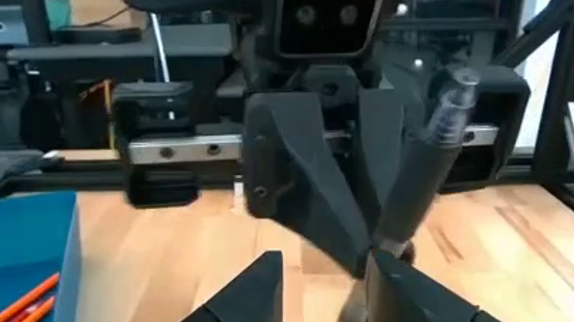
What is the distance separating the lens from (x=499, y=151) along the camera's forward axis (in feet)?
0.746

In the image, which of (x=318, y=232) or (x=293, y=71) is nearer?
(x=318, y=232)

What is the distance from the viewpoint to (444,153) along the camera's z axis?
126 millimetres

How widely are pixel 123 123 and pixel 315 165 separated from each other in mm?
81

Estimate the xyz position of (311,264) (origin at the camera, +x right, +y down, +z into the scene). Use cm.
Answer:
(2.4, 10.1, 43.7)

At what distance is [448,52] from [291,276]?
3.519 m

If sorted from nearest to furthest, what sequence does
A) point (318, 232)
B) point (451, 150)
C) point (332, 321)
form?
point (451, 150) < point (318, 232) < point (332, 321)

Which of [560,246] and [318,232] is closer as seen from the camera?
[318,232]

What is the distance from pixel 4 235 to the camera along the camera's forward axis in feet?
1.408

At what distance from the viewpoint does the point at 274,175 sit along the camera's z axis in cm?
19.6

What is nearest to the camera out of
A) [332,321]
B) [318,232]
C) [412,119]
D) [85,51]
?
[318,232]

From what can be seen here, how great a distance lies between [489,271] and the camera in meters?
0.421

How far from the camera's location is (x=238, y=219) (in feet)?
1.731

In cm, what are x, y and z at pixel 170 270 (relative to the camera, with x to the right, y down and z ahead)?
(-11.1, 10.4, 42.9)

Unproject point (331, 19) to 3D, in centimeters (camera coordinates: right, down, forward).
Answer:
(1.9, -6.1, 20.2)

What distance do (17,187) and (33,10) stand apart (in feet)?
1.707

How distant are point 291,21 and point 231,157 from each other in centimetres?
6.4

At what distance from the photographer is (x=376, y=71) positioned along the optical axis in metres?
0.218

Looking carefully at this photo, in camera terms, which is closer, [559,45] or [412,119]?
[412,119]

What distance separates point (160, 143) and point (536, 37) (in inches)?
20.29

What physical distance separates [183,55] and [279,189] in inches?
30.62

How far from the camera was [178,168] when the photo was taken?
8.49 inches

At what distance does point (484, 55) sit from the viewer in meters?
3.576
